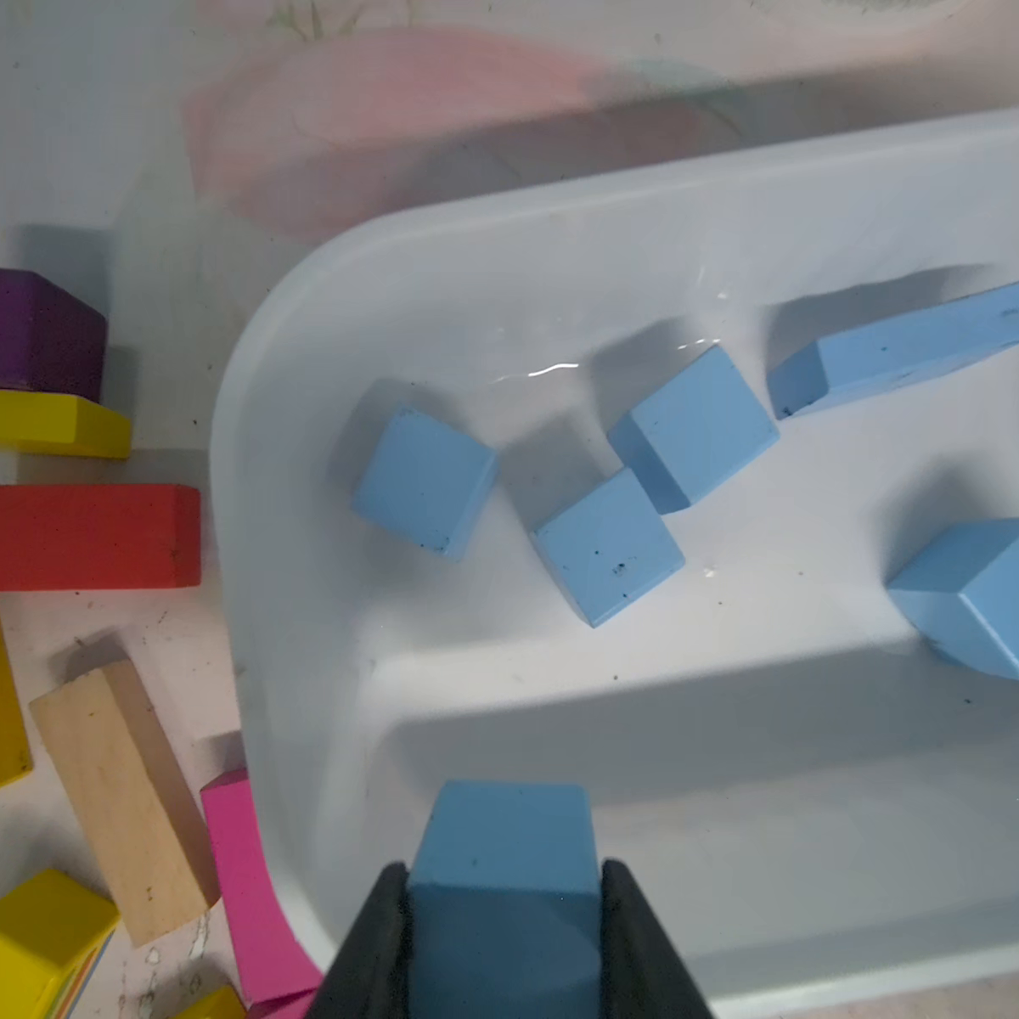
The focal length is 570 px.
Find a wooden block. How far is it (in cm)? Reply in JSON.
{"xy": [111, 755], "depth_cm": 16.6}
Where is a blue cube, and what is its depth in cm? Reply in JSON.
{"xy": [994, 592], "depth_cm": 15.1}
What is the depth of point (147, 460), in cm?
17.9
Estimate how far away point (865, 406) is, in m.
0.17
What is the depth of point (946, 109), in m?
0.18
